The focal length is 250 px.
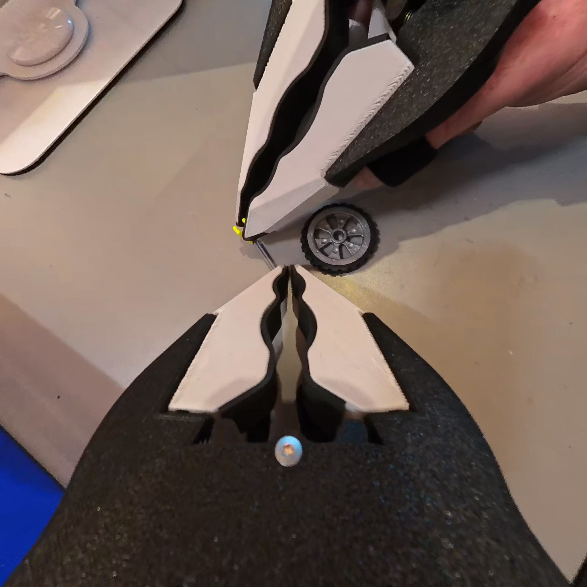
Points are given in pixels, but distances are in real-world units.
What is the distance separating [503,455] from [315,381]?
0.415 ft

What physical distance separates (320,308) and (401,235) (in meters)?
0.090

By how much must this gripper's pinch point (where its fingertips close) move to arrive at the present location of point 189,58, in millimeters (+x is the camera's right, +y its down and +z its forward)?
(-86, -179, 52)

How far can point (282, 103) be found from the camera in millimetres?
106

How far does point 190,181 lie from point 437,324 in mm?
190

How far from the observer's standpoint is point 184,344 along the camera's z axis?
82 mm

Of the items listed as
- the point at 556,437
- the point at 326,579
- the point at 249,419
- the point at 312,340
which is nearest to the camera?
the point at 326,579

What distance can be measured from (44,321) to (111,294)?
0.160 feet

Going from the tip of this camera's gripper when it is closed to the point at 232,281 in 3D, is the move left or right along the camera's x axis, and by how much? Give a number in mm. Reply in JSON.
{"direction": "left", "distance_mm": 40}

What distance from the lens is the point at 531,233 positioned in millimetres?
146

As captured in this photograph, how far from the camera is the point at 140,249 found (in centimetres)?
17.0

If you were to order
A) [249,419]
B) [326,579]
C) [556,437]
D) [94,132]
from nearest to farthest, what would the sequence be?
1. [326,579]
2. [249,419]
3. [556,437]
4. [94,132]

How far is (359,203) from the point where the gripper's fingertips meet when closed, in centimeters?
6.2

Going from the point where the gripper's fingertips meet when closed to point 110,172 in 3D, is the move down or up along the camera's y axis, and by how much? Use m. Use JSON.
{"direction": "up", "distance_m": 0.076}

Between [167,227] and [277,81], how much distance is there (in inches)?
4.50

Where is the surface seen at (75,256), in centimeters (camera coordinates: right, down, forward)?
(-15.5, -2.7, 17.4)

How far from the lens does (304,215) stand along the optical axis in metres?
0.163

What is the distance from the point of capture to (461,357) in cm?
13.6

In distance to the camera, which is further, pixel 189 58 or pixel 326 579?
pixel 189 58

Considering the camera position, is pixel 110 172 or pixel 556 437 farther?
pixel 110 172

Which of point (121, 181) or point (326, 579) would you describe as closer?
point (326, 579)

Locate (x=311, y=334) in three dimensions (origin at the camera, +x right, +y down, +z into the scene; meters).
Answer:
(0.008, 0.016, 0.100)

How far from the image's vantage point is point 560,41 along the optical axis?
73 millimetres

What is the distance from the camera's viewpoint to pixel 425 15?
0.068 meters

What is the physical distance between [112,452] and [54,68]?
311 millimetres

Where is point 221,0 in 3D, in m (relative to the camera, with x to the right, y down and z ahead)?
(-0.062, -0.255, 0.214)

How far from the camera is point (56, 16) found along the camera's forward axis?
21.3 centimetres
